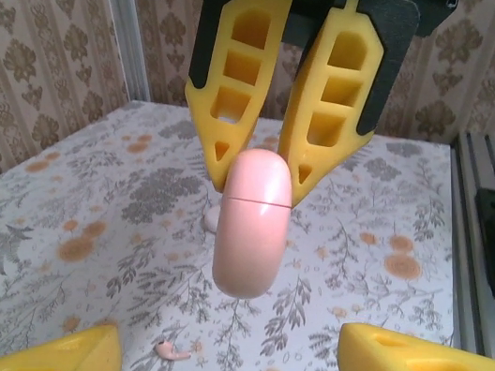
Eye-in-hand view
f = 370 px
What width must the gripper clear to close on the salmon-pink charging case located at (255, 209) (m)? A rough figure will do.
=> Just about 0.02 meters.
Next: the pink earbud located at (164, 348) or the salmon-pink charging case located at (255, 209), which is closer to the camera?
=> The salmon-pink charging case sits closer.
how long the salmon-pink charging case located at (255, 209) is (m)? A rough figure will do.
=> My estimate is 0.04 meters.
